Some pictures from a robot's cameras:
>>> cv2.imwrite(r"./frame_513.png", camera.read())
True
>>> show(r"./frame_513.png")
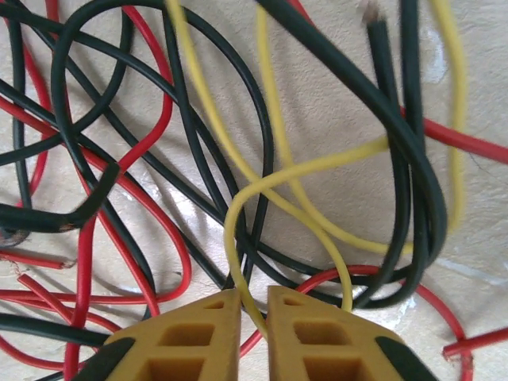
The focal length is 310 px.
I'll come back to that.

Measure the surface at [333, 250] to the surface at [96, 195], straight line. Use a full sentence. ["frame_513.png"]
Taking depth into account, the surface at [333, 250] and the surface at [96, 195] are 7.0 cm apart.
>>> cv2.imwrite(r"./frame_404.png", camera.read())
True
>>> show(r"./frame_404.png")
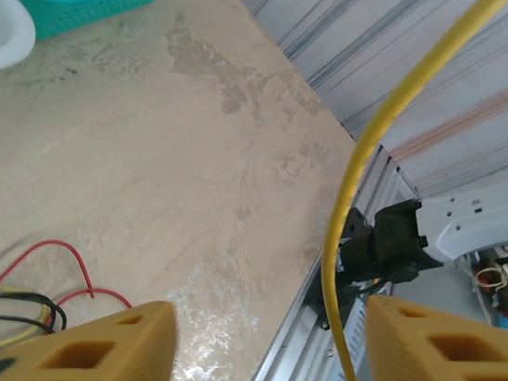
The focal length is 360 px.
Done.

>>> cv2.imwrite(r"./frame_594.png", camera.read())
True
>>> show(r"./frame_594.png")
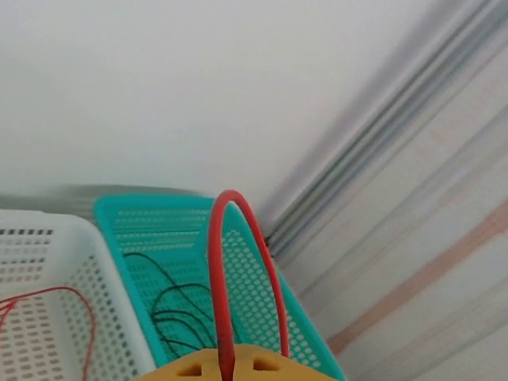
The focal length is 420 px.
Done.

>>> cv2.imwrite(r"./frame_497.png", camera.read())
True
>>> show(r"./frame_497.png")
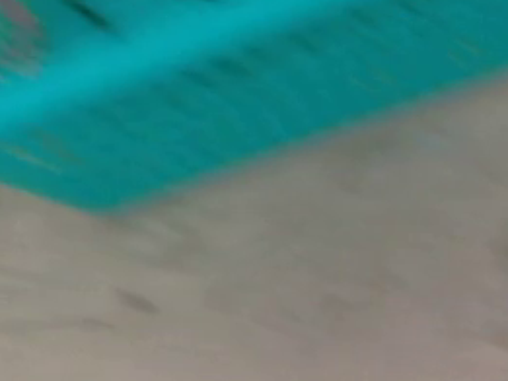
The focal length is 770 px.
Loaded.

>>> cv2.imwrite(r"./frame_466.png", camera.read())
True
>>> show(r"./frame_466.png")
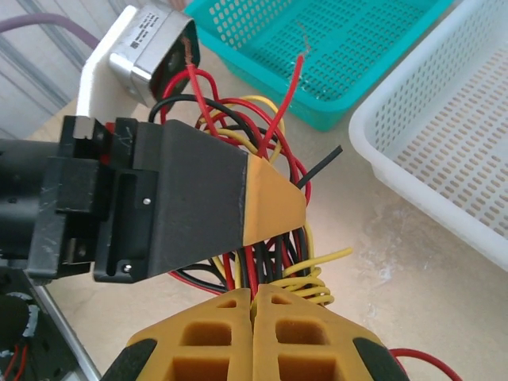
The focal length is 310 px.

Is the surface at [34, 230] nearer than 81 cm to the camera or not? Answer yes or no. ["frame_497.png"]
yes
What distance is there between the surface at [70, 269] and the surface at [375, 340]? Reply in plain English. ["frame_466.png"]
Straight-line distance, the surface at [70, 269] to the surface at [375, 340]: 10.3 cm.
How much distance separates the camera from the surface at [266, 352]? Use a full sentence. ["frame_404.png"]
The distance between the lens and the surface at [266, 352] is 40.8 cm.
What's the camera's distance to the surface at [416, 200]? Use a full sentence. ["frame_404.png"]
Along the camera's viewing axis, the surface at [416, 200] is 43.1 cm out.
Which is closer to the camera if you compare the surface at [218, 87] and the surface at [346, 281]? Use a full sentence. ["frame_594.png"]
When the surface at [218, 87] and the surface at [346, 281] are compared by distance to the camera, the closer is the surface at [218, 87].
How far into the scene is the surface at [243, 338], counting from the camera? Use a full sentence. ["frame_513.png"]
Along the camera's viewing axis, the surface at [243, 338] is 12.5 cm out.
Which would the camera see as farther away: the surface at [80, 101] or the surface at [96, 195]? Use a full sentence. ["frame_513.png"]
Out of the surface at [80, 101] and the surface at [96, 195], the one further from the camera is the surface at [80, 101].
